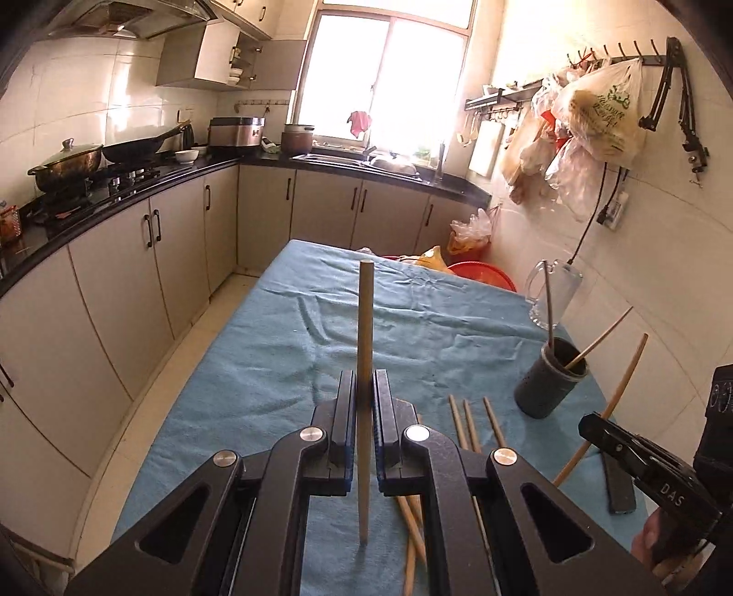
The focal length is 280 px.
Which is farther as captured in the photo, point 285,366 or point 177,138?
point 177,138

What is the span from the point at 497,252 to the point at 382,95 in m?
1.390

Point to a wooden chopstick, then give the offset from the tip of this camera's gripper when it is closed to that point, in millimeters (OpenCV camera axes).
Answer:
(365,321), offset (1, -29, -23)

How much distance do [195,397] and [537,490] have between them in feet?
1.052

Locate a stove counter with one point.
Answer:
(115, 193)

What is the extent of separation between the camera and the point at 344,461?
73 mm

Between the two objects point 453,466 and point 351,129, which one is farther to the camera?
point 351,129

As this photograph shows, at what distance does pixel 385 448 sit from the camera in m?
0.076

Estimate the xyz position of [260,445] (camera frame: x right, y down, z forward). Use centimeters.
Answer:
(-10.4, 14.0, 24.4)

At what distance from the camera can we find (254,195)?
4.763ft

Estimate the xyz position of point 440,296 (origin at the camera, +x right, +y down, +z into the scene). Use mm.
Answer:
(155, -19, 567)

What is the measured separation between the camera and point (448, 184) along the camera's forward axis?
5.117 ft

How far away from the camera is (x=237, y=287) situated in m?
1.637

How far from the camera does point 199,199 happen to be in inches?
42.17

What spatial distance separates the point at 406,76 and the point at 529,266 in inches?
63.15

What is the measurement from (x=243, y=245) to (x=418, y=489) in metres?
1.809

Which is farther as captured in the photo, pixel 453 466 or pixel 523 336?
pixel 523 336

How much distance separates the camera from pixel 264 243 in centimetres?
162.0

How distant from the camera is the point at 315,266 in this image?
56.2 cm
